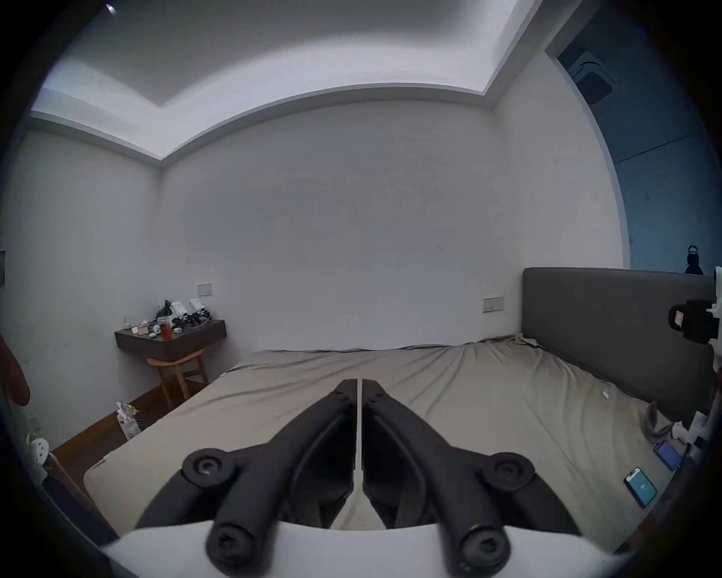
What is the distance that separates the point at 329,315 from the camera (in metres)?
1.40

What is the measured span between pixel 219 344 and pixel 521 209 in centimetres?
260.8

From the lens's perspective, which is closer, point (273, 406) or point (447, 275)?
point (273, 406)

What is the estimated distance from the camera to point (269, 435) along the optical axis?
0.59 metres

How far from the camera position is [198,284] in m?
1.45

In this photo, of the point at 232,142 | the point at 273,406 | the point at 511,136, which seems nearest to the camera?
the point at 273,406

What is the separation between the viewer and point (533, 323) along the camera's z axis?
3.726ft

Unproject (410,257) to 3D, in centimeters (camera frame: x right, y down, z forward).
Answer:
(31.4, -20.8, 133.2)

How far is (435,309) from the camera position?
4.434 ft

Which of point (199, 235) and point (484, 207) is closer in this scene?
point (484, 207)

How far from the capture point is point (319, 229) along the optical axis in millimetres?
1352

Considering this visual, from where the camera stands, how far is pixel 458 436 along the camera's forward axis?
54.1cm

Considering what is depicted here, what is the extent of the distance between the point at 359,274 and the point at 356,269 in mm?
37

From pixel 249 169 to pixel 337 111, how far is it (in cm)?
81.1

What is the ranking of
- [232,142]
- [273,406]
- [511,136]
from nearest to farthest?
1. [273,406]
2. [511,136]
3. [232,142]

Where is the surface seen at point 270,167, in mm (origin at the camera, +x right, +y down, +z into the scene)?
(-670, -907, 1331)

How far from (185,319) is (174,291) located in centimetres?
60.9

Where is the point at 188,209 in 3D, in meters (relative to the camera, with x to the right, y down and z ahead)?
(-1.537, -0.715, 1.405)

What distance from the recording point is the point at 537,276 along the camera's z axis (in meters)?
1.08

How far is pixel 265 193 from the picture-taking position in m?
1.35

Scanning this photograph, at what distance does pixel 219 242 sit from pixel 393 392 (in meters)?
1.58

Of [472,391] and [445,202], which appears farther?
[445,202]

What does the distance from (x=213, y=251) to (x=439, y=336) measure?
181.1 cm
